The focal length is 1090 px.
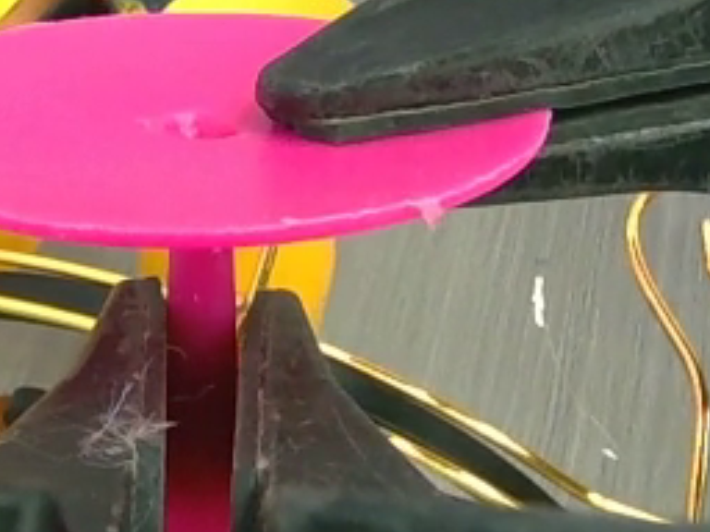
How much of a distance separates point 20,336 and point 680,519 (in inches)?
21.32

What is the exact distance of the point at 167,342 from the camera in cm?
12.2

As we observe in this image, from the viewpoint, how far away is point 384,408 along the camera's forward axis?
267mm

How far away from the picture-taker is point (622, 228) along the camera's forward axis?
680mm

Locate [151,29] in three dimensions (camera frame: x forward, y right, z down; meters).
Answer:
(0.139, -0.027, -0.031)

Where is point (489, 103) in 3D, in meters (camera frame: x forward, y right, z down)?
(0.114, 0.014, -0.017)

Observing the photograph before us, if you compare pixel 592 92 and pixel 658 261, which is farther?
pixel 658 261

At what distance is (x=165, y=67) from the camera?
129 mm

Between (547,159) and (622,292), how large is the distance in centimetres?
55.6

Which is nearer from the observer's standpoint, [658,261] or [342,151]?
[342,151]

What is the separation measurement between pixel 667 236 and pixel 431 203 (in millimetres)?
612

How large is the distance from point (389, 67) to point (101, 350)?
0.042 m

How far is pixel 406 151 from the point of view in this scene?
111mm

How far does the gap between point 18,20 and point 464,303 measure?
1.023ft

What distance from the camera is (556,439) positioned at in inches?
23.69

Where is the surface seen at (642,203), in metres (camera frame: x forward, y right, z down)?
(0.657, 0.165, -0.038)

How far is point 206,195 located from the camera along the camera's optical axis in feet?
0.336

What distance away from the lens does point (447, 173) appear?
10.5 cm

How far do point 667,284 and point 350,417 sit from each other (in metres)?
0.598

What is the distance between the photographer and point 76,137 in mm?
111
